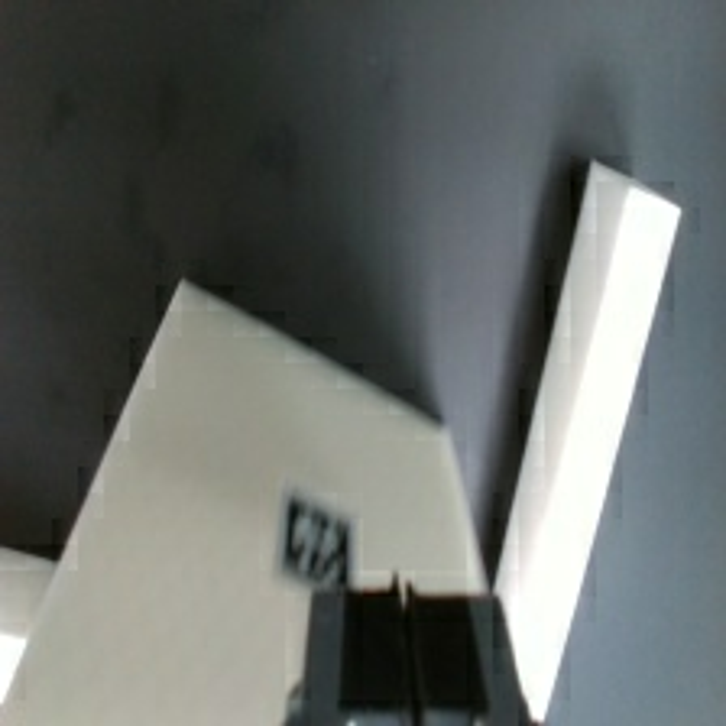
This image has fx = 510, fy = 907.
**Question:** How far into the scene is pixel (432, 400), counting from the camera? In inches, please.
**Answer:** Depth: 9.0 inches.

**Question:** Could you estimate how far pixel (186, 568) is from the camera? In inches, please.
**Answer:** It's 5.2 inches away.

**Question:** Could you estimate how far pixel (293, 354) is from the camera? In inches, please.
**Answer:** Looks like 8.3 inches.

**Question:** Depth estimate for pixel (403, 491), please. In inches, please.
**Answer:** I'd say 5.5 inches.

